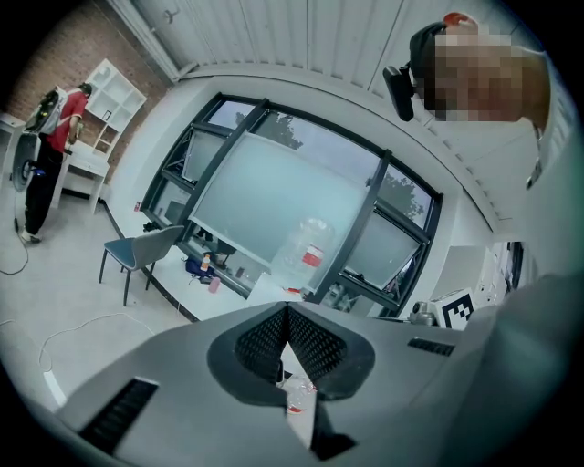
Question: The point at column 344, row 246: less than 0.8 meters from camera?
Answer: No.

Question: Need to know the nearer one: the point at column 321, row 349 or the point at column 328, row 139.
Answer: The point at column 321, row 349.

Question: Please estimate how far the point at column 344, row 246 lies from the point at column 230, row 129.
Answer: 1.93 meters.

